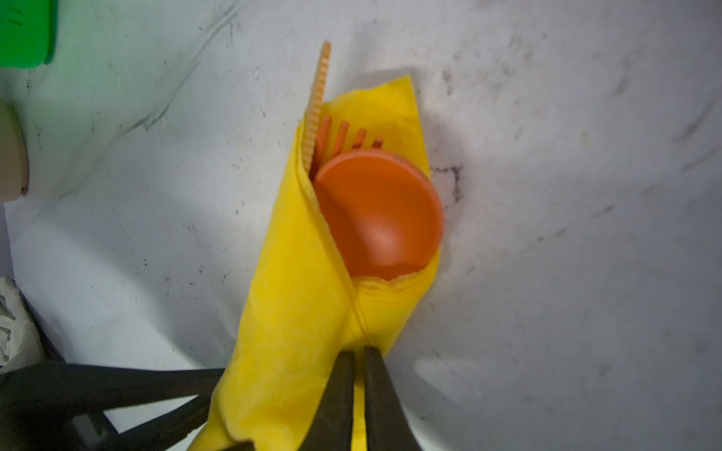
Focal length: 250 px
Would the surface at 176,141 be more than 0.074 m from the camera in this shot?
yes

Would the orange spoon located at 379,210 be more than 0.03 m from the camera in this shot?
yes

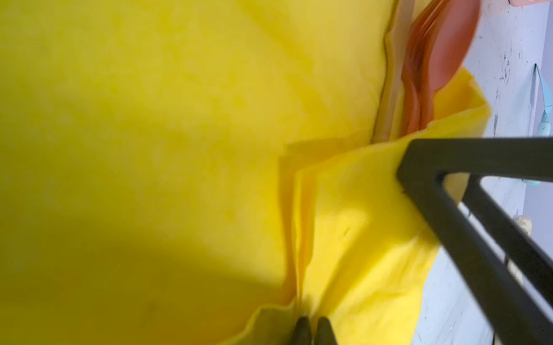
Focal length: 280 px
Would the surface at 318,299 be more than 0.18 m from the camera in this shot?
no

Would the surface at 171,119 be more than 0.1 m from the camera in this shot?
no

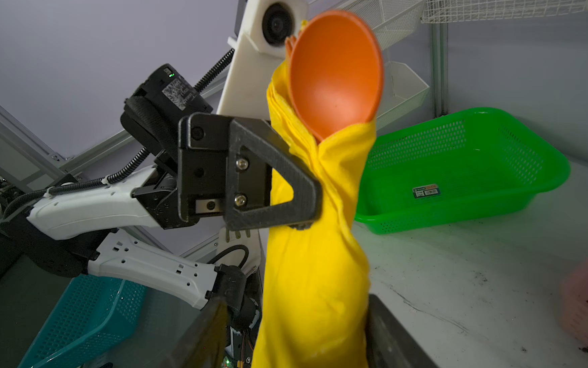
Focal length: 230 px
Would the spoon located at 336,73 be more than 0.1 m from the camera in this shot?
no

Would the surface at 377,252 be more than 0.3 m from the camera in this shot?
yes

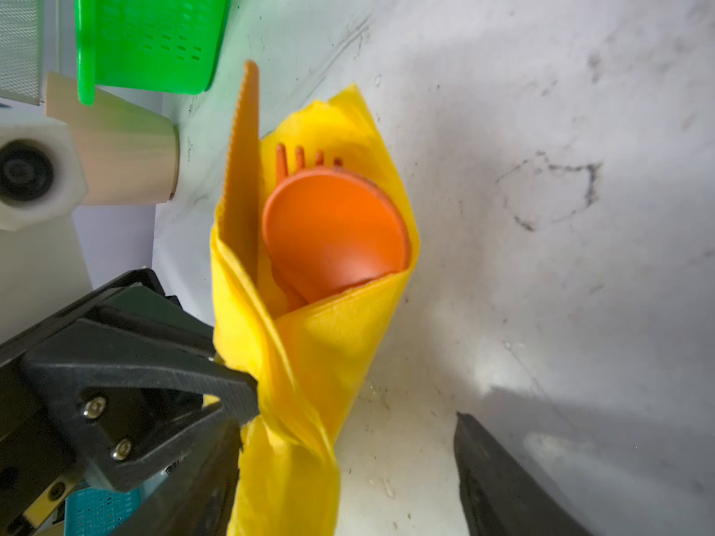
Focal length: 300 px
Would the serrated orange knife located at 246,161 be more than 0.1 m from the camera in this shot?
no

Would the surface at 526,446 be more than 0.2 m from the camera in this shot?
no

